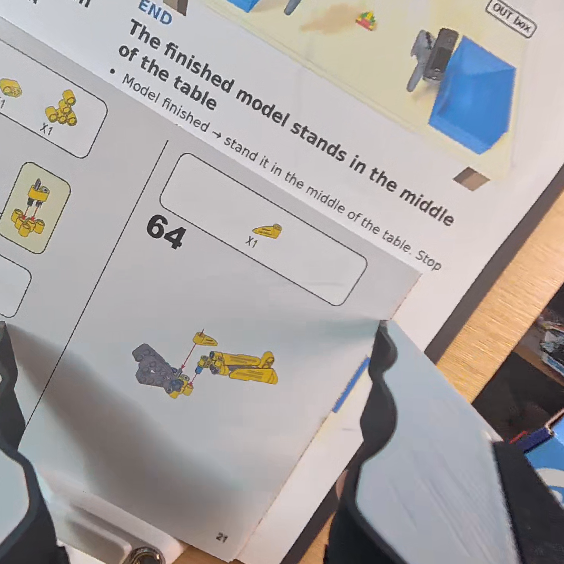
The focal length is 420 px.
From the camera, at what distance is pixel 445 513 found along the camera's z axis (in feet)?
0.234

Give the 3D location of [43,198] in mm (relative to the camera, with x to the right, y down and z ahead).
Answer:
(-74, -26, 127)

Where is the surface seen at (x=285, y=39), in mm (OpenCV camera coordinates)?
(-1, -68, 138)

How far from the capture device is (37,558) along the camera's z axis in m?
0.057

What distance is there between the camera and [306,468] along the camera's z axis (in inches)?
5.68

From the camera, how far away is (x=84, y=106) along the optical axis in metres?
0.129

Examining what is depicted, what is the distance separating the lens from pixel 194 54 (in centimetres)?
13.3

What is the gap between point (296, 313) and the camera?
13.9 centimetres

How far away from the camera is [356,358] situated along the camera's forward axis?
5.69 inches

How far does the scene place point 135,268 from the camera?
129 millimetres

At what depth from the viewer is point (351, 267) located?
14.0cm
